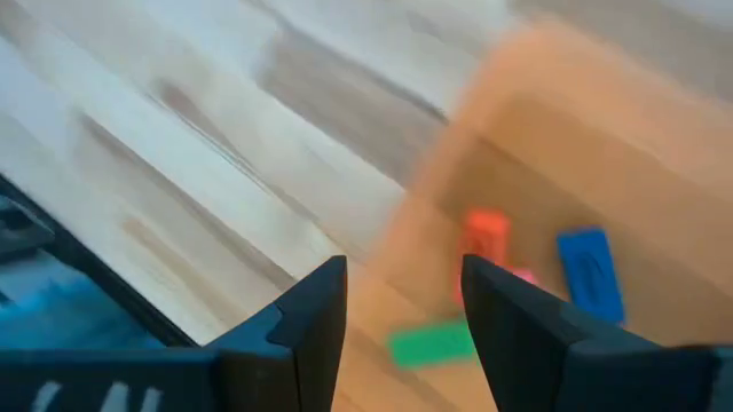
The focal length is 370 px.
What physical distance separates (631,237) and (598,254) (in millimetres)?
16

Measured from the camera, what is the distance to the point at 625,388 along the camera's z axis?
47 millimetres

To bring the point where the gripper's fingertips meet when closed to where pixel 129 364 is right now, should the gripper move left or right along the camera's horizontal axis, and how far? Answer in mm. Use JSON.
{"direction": "left", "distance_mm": 34}

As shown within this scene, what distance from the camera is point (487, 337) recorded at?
0.09 metres

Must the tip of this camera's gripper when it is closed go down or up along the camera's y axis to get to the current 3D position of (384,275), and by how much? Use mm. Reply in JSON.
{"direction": "down", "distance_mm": 21}

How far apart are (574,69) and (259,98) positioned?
16.8 cm

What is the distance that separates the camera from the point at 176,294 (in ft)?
0.87

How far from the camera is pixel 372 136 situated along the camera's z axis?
0.20 meters

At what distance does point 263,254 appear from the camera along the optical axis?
237 millimetres

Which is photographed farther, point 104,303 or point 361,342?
point 104,303

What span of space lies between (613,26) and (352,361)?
8.73 inches

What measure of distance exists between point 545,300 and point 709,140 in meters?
0.14

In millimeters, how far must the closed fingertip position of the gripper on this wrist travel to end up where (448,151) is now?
100

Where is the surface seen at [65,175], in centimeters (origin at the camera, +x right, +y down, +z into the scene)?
(-23.5, -2.4, 28.2)

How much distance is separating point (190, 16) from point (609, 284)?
277 mm

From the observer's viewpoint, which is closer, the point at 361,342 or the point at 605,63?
the point at 605,63

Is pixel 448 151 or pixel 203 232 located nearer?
pixel 448 151

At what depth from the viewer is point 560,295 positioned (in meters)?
0.19

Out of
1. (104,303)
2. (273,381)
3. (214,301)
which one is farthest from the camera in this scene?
(104,303)

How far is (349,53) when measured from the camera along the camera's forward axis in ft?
0.66

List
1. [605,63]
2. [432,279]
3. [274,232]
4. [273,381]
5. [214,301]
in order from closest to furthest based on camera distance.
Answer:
[273,381] < [605,63] < [432,279] < [274,232] < [214,301]

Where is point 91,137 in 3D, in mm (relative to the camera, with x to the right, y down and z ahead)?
(-205, -50, 268)

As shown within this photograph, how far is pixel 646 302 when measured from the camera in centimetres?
17.3

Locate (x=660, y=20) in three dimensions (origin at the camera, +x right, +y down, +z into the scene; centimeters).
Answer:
(12.3, -8.0, 15.8)

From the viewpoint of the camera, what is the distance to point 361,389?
231mm

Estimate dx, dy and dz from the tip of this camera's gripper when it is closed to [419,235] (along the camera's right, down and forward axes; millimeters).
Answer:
(15, -3, 95)

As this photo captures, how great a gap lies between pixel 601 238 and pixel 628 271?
2.0cm
